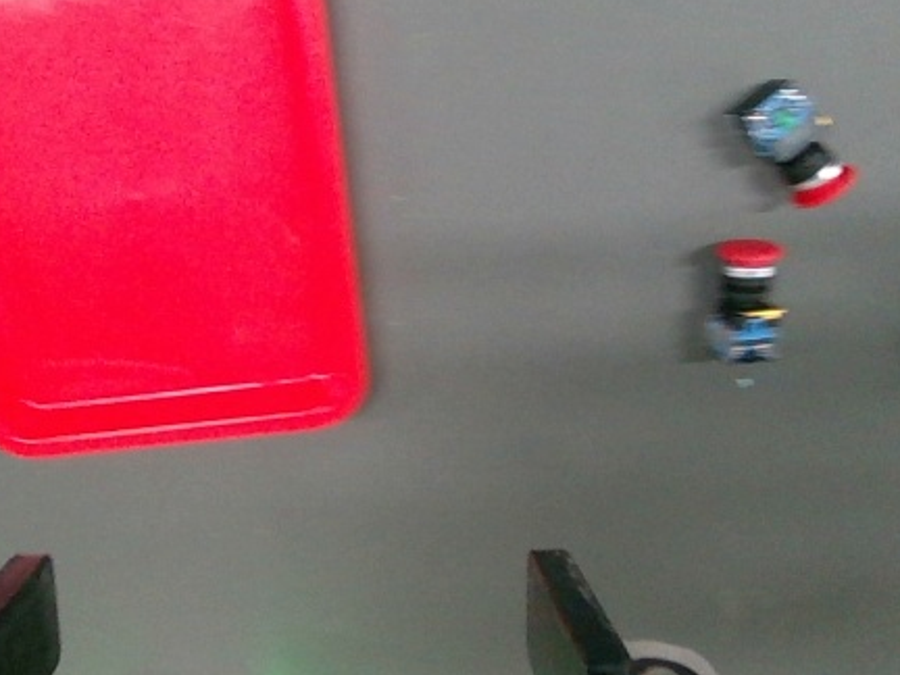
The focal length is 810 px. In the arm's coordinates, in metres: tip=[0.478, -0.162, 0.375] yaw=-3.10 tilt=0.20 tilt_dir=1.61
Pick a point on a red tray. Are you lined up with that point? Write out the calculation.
Red tray: pixel (105, 88)
Spot straight below the gripper: (328, 234)
Gap right in the picture: about -0.136 m
Gap up in the picture: about 0.093 m
Picture right, in the arm's axes = (cos(yaw), sin(yaw)) = (cos(-3.10), sin(-3.10)) = (-0.999, -0.042)
Picture up, in the arm's axes = (-sin(yaw), cos(yaw)) = (0.042, -0.999)
Move = gap right * picture right + gap up * picture up = -0.136 * (-0.999, -0.042) + 0.093 * (0.042, -0.999) = (0.140, -0.087) m
Goal = tip + move = (0.478, -0.162) + (0.140, -0.087) = (0.618, -0.249) m
Distance to move = sqrt(0.140^2 + (-0.087)^2) = 0.165 m
Lined up (within 0.02 m)? 0.165 >= 0.02, so no
